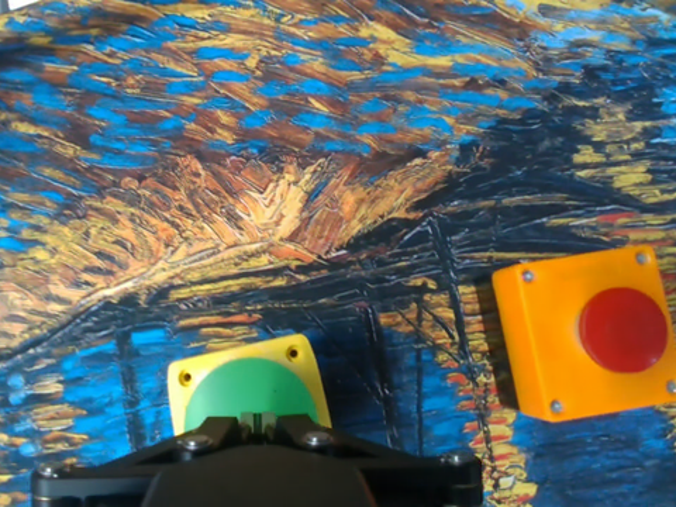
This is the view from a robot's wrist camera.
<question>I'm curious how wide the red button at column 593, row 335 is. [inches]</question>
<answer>1.6in</answer>
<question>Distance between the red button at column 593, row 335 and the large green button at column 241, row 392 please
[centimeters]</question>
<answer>16.1cm</answer>
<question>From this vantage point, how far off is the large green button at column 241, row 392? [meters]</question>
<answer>0.278m</answer>
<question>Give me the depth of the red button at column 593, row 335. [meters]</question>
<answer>0.290m</answer>
